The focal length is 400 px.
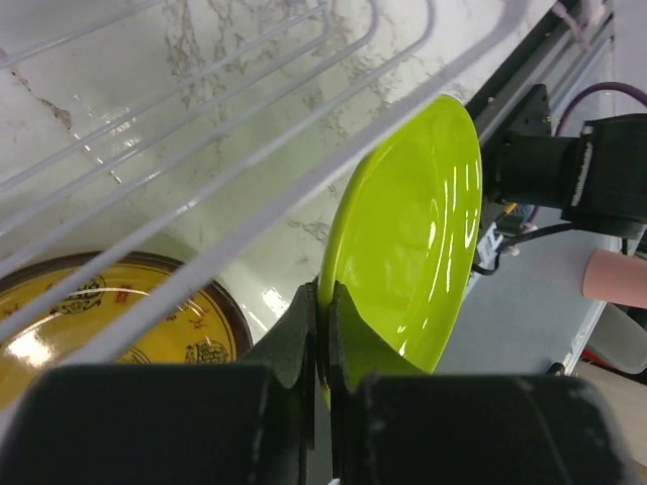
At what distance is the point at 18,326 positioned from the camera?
15.8 cm

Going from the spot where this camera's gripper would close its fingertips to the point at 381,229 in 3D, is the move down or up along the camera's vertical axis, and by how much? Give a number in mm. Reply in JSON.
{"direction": "up", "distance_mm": 25}

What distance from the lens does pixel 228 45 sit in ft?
0.631

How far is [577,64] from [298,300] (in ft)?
1.663

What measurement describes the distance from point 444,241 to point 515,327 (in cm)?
34.8

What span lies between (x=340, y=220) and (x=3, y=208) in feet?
0.430

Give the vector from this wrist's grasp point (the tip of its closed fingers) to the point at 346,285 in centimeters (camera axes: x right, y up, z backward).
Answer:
(0.9, 0.1, -1.8)

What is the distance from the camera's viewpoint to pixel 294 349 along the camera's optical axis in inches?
3.35

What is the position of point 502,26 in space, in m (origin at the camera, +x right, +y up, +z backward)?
(0.153, 0.191, -0.345)

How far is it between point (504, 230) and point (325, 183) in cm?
26.7

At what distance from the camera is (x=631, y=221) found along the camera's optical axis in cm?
28.3

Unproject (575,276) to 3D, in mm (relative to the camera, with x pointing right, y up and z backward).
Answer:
(391, -51, -624)

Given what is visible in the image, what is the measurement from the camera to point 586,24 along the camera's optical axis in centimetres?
43.8

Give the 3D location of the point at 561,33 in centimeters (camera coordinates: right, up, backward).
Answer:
(25.1, 22.7, -42.4)

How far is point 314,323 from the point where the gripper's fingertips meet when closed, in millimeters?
46

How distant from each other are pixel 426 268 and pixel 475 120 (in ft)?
0.676

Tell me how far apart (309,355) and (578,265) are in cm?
66.9

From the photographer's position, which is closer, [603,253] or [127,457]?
[127,457]

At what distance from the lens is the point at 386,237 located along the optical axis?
0.188 meters

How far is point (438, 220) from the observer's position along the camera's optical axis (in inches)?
8.50

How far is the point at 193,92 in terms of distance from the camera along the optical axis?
0.187m

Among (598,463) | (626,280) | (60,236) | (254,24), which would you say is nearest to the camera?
(598,463)

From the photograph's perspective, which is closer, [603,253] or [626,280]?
[626,280]

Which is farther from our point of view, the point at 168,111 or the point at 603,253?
the point at 603,253

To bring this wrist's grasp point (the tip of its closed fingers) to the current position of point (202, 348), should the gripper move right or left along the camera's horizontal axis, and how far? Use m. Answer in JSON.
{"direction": "left", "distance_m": 0.066}

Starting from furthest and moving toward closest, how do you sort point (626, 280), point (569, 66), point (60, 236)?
point (626, 280)
point (569, 66)
point (60, 236)

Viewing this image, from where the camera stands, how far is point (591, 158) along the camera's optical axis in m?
0.293
